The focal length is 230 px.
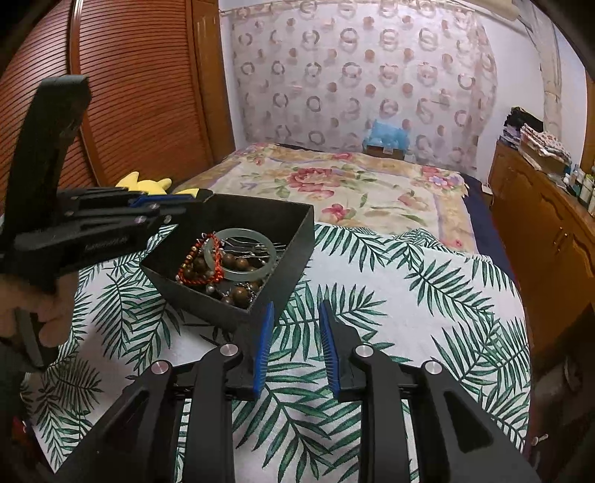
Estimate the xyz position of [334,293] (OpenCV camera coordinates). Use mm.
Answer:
(36, 40, 210)

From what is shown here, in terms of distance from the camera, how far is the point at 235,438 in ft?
0.389

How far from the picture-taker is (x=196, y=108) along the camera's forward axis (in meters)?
1.028

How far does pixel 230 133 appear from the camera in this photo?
207.3 centimetres

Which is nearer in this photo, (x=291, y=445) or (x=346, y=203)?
(x=291, y=445)

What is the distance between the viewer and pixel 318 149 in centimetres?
194.7

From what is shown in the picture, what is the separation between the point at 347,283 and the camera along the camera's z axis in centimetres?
21.8

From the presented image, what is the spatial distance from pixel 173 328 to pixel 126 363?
66 millimetres

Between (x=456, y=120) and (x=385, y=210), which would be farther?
(x=456, y=120)

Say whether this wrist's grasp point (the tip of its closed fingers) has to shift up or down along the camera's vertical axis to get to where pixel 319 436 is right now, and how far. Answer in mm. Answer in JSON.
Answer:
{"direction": "down", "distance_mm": 91}

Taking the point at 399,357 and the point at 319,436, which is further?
the point at 399,357

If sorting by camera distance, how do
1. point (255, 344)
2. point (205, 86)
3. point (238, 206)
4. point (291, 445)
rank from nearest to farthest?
point (255, 344) < point (291, 445) < point (238, 206) < point (205, 86)

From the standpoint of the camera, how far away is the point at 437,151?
1490mm

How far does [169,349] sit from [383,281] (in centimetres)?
21.7

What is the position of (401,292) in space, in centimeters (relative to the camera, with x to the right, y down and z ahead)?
(10.1, 4.0, 20.2)

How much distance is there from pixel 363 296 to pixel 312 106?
1.971m

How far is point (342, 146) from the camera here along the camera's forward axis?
1851mm

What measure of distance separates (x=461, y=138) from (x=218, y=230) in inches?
77.79

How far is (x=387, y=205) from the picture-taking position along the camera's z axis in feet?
2.738

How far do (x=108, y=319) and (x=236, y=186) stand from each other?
89.5 cm

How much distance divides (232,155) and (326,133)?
0.949 meters

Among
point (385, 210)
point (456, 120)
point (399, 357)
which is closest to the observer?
point (399, 357)

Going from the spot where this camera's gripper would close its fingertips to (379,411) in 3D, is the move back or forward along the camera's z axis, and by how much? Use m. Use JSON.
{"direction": "back", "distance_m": 0.079}

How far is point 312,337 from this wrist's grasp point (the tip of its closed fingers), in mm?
62

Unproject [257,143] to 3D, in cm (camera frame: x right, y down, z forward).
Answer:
(-25.0, -69.8, 136.8)

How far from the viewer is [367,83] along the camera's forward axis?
1405 millimetres

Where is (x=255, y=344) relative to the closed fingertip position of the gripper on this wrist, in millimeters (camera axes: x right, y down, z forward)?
(-17, 1, -45)
